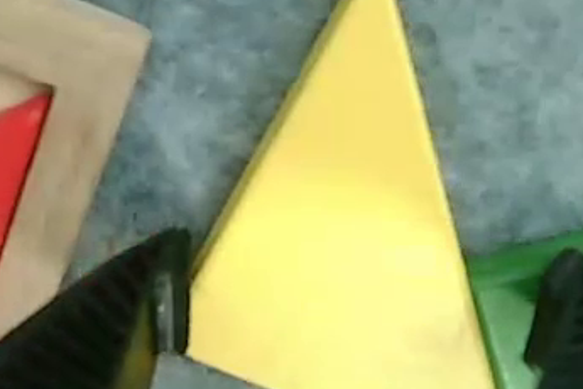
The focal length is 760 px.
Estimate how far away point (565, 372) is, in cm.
9.0
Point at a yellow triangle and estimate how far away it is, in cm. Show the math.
Position in the image: (333, 296)
Edges: (197, 275), (448, 211)
Size in the image = sqrt((448 - 197)**2 + (275 - 211)**2) = 259 px
Actual size ~ 3.8 cm
Depth = focal length * actual size / size in the image = 760 * 3.8 / 259 = 11.2 cm
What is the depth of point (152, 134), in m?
0.117
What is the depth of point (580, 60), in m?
0.111
